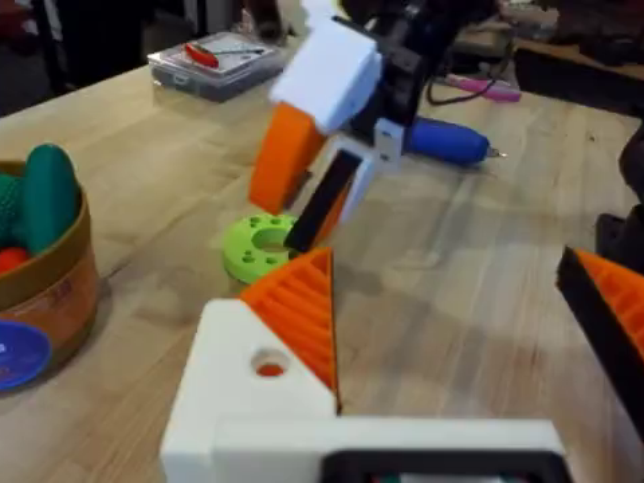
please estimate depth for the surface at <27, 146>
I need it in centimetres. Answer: 56.9 centimeters
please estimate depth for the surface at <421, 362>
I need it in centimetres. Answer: 36.4 centimeters
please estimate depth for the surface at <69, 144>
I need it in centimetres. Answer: 58.4 centimeters
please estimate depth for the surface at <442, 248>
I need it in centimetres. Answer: 48.3 centimeters
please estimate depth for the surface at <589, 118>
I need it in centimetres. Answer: 81.2 centimeters
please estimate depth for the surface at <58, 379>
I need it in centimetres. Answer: 32.7 centimeters
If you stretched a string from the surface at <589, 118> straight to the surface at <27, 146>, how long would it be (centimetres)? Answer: 83.0 centimeters
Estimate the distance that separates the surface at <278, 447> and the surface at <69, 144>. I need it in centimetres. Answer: 59.8 centimeters
